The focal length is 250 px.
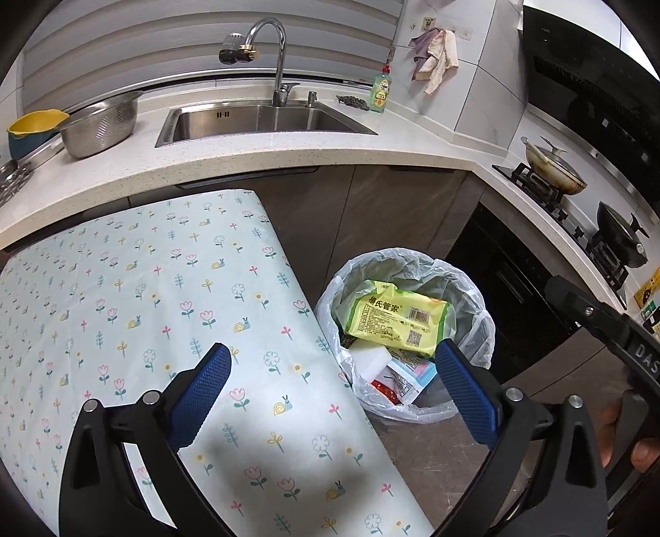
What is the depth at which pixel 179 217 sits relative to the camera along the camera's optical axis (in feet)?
1.189

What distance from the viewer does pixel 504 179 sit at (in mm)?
708

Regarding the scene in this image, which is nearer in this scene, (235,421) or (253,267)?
(235,421)

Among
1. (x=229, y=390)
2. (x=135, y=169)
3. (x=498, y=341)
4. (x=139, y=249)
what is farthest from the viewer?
(x=498, y=341)

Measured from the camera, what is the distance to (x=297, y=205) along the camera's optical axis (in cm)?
58.1

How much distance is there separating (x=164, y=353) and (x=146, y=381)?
3.8 centimetres

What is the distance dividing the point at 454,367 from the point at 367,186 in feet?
1.993

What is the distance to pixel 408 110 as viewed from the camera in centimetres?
93.8

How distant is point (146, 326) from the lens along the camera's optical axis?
23.0cm

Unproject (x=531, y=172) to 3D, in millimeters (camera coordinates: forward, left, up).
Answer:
(829, -912, 437)

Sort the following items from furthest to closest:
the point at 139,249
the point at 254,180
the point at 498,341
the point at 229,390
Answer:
the point at 498,341
the point at 254,180
the point at 139,249
the point at 229,390

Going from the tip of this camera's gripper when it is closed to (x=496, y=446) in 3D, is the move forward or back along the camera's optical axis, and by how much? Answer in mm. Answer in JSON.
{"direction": "back", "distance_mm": 87}

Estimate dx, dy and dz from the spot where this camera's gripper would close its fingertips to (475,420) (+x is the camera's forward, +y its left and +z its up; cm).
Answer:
(-6.5, -5.0, -1.7)

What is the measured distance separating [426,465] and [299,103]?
4.943ft

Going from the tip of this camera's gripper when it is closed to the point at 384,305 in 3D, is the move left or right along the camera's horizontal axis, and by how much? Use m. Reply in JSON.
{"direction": "right", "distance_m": 0.079}

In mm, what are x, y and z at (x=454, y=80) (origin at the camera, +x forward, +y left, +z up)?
(690, -472, 719)

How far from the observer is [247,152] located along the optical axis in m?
0.417

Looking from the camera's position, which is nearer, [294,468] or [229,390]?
[294,468]

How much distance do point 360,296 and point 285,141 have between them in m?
0.352

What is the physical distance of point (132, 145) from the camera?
40.3 centimetres

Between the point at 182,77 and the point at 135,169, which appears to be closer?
the point at 135,169

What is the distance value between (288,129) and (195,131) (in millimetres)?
343

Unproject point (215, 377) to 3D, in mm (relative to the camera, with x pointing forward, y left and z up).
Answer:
(92, 48, -46)

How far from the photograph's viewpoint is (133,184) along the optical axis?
0.334m

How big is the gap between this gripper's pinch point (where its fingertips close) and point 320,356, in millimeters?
138

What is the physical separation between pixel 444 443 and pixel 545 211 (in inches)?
39.09

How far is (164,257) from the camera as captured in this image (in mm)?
301
